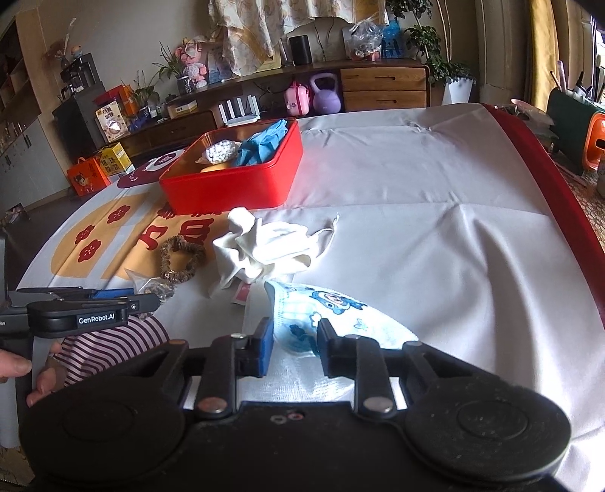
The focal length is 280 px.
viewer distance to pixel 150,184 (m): 0.511
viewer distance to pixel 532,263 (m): 0.213
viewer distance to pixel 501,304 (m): 0.193
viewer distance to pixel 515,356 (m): 0.156
